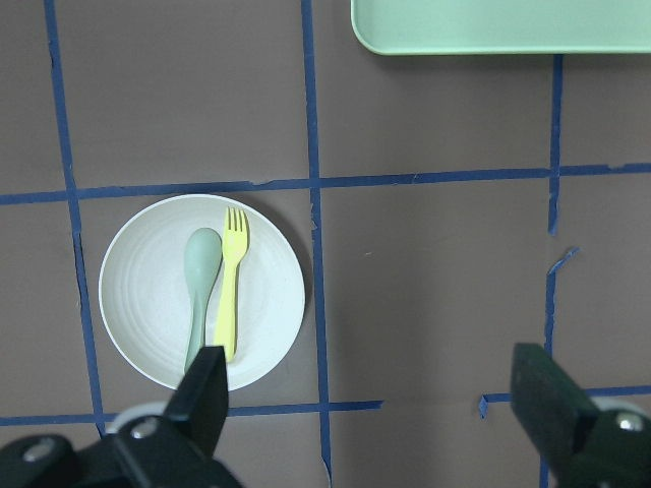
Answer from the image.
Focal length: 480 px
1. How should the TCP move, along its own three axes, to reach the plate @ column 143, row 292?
left by 20.8 cm, down by 7.6 cm and forward by 30.3 cm
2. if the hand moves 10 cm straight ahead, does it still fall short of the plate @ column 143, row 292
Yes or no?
yes
